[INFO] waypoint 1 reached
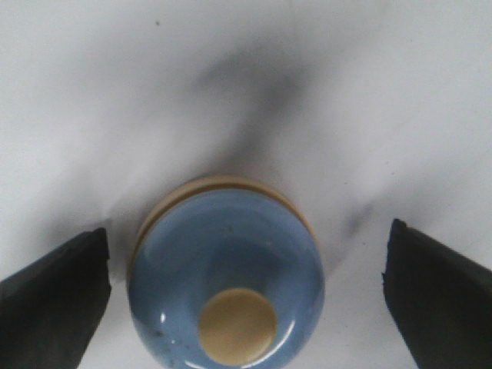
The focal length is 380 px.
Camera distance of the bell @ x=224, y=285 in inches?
3.8 inches
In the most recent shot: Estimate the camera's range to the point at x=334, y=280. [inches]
5.3 inches
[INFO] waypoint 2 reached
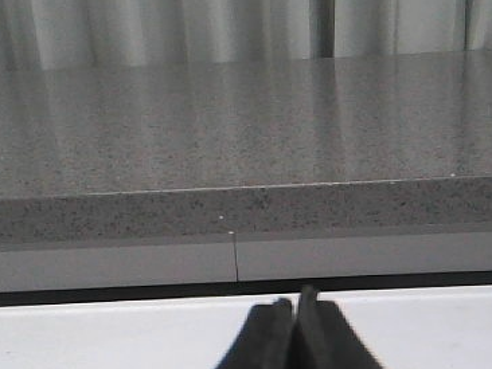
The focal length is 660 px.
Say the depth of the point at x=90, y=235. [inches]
21.0 inches
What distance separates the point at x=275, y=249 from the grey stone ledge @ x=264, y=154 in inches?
3.8 inches
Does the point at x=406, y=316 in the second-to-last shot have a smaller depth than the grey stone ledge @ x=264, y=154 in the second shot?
yes
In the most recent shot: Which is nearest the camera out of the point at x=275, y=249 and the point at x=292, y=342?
the point at x=292, y=342
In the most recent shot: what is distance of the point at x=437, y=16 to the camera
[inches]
41.6 inches
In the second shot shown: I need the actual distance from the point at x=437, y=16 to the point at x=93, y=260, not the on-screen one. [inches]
29.4 inches
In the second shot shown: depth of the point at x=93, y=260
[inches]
21.6 inches
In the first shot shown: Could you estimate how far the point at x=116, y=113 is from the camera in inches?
4.7 inches
